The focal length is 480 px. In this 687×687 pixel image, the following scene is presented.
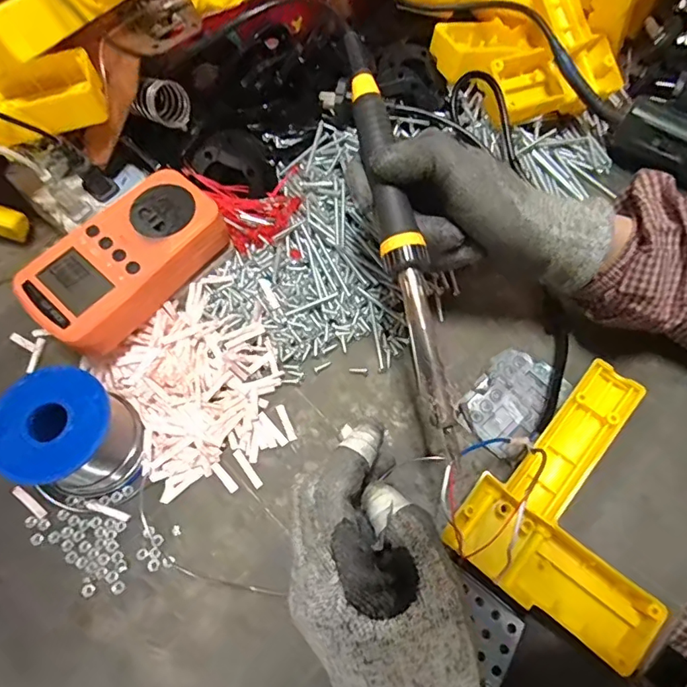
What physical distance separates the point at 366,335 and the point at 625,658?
24.0cm

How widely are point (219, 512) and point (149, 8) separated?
35.8 centimetres

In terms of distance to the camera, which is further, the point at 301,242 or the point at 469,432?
the point at 301,242

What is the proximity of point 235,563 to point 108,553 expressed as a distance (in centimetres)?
7.7

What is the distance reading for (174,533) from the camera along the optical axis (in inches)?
11.92

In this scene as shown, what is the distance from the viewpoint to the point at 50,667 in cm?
27.7

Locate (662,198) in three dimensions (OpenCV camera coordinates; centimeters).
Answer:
(18.1, -8.2, 27.1)

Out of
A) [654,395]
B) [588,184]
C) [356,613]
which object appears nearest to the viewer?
[356,613]

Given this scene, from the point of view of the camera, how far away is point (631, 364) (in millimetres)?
335

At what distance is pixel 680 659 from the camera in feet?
1.098

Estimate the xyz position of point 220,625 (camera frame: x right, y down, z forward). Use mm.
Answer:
(-73, 167, 284)

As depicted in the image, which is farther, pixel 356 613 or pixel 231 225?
pixel 231 225

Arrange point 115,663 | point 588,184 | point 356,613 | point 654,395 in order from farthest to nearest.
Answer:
1. point 588,184
2. point 654,395
3. point 115,663
4. point 356,613

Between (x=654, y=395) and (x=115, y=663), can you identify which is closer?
(x=115, y=663)

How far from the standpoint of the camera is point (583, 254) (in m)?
0.267

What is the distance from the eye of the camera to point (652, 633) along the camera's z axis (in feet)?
0.803

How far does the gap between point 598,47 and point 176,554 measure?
1.649 feet

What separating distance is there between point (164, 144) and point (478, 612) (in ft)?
1.311

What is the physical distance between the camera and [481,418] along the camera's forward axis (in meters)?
0.322

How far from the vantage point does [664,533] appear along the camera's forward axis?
289 millimetres

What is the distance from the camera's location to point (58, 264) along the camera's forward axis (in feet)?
1.016

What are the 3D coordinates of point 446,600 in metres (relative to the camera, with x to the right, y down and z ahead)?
(0.042, 0.104, 0.192)

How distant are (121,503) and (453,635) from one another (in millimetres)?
221
